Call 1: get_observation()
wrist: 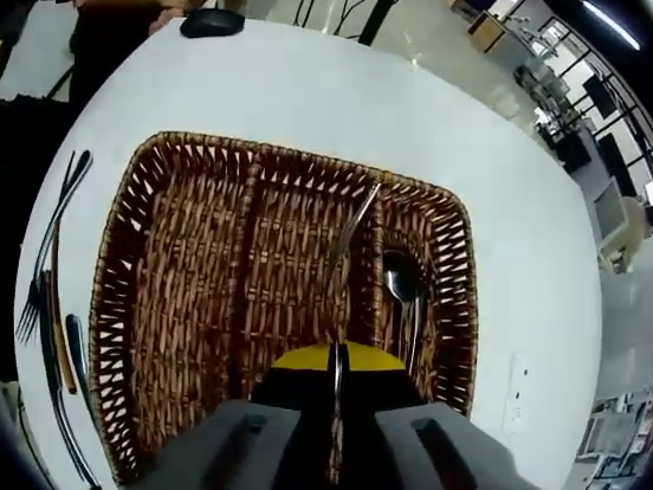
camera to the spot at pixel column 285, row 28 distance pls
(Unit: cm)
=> Approximately 27.3 centimetres
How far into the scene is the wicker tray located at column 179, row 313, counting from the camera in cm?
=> Approximately 14.9 centimetres
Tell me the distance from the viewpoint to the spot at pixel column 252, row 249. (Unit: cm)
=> Approximately 17.7 centimetres
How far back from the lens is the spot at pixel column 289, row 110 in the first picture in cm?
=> Approximately 22.3 centimetres
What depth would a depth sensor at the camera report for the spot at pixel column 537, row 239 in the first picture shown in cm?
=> Approximately 29.0 centimetres
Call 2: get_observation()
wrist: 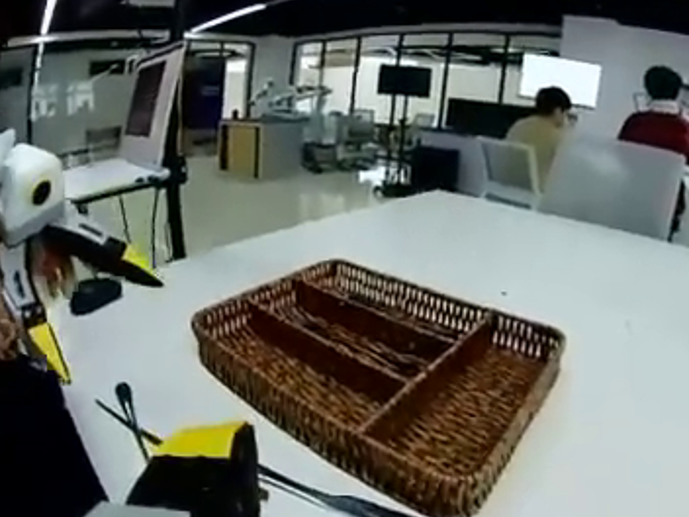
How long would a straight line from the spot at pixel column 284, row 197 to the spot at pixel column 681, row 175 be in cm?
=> Approximately 374.1 centimetres
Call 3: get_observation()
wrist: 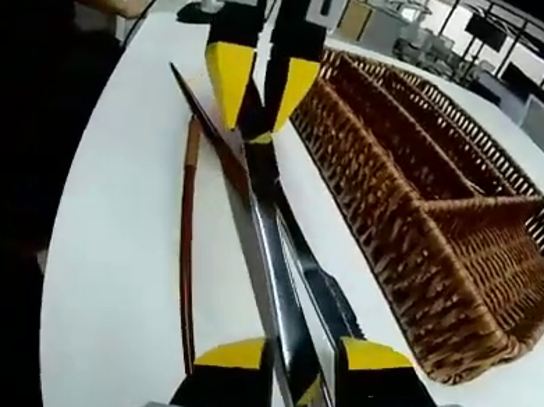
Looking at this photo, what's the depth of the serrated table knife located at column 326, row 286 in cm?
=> Approximately 15.0 centimetres
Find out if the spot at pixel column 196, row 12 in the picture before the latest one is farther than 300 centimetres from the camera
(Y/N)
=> Y
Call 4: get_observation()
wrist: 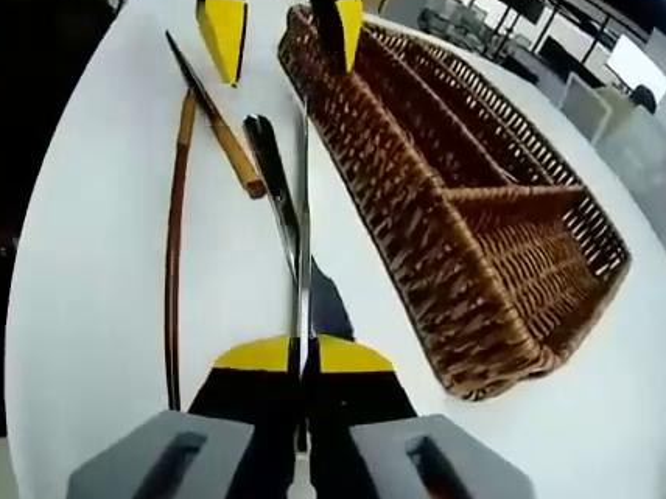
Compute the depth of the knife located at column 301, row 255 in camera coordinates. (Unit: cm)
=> Approximately 16.1 centimetres
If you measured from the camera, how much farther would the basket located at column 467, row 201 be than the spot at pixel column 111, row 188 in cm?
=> Approximately 2.6 centimetres
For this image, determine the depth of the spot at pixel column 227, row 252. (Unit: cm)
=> Approximately 14.8 centimetres
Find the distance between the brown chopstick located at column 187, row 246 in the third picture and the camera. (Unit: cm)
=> Approximately 15.1 centimetres
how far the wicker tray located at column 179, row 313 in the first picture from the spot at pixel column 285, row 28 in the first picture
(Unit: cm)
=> Approximately 40.0 centimetres
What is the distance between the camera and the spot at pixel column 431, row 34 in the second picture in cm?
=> Approximately 465.7 centimetres
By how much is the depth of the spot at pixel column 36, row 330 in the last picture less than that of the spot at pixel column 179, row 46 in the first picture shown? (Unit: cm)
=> 12.5 centimetres
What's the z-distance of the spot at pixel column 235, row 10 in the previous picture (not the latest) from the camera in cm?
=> Approximately 12.4 centimetres
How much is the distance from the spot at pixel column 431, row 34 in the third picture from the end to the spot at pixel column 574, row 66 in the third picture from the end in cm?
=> Approximately 289.1 centimetres
